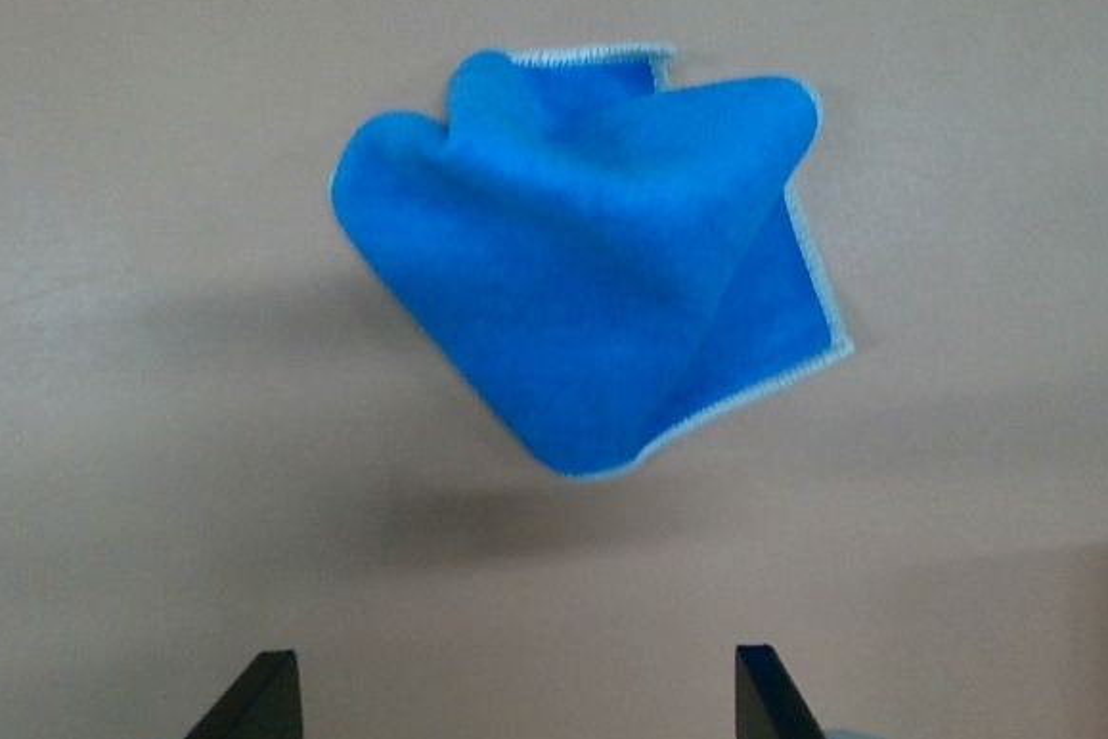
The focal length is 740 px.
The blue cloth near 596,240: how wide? 161 mm, roughly.
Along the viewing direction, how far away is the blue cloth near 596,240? About 228 mm from the camera.
